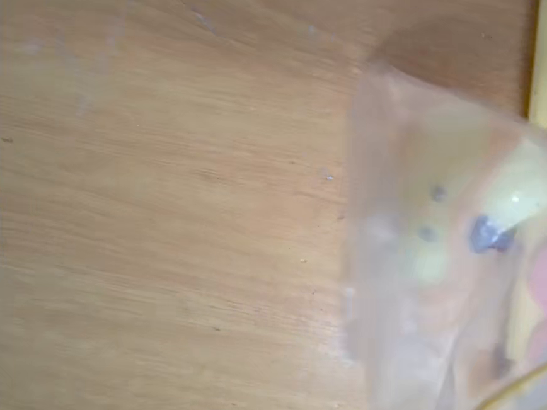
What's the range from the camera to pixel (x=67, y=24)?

roughly 271 millimetres

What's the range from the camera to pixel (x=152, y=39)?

roughly 258 millimetres

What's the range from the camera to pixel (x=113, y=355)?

roughly 295 millimetres

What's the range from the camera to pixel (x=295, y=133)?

roughly 239 millimetres

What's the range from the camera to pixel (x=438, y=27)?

roughly 207 millimetres

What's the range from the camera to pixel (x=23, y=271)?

roughly 304 millimetres

